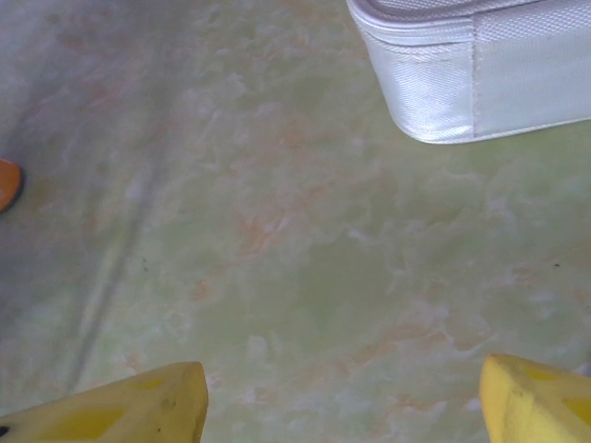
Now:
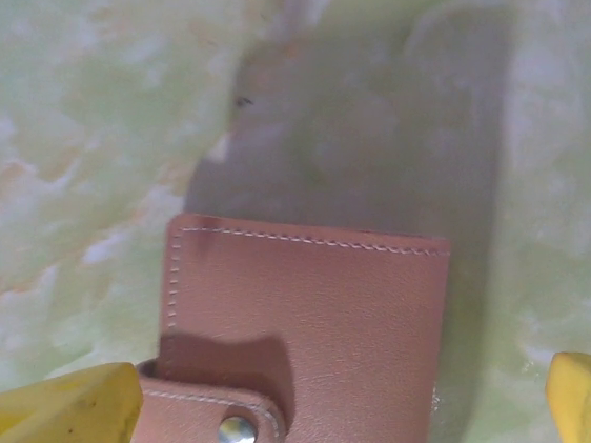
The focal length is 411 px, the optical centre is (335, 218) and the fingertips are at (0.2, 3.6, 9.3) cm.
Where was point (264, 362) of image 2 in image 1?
out of view
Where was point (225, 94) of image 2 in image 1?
[590, 338]
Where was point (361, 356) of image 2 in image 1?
out of view
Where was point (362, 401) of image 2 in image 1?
out of view
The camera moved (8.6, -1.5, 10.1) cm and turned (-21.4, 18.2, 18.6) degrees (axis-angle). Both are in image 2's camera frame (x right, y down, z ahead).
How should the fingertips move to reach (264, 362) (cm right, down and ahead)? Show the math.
In image 1: out of view, so can't triangulate
Estimated depth ≈ 10.2 cm
Right of the camera = (x − centre x) × depth / focal length = (264 − 335) × 10.2 / 411 = -1.8 cm
Down from the camera = (y − centre y) × depth / focal length = (362 − 218) × 10.2 / 411 = 3.6 cm
Offset = (right, down, depth) − fingertips = (-1.8, 3.6, 10.2) − (0.2, 3.6, 9.3) = (-2.0, 0.0, 0.9) cm
Would closing now pinch that exact spot? maybe
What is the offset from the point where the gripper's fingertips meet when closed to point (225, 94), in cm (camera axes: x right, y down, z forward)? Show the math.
In image 1: (590, 338)
Lens distortion: small
Corrected for the turn = (590, 338) rotated by (21.4, -18.2, -18.6) degrees = (432, 121)
Shift in x = 432 − 225 = 207 px
Pixels from centre = 432 − 335 = 97 px
Depth = (focal length × move right − pixels from centre × move ahead) / shift = (411 × 8.6 − 97 × 10.1) / 207 = (3534.6 − 979.7) / 207 = 2554.9 / 207 = 12.3 cm
Right of the camera = (x − centre x) × depth / focal length = (225 − 335) × 12.3 / 411 = -3.3 cm
Down from the camera = (y − centre y) × depth / focal length = (94 − 218) × 12.3 / 411 = -3.7 cm
Offset = (right, down, depth) − fingertips = (-3.3, -3.7, 12.3) − (0.2, 3.6, 9.3) = (-3.5, -7.3, 3.0) cm
Would closing now pinch that exact spot? no
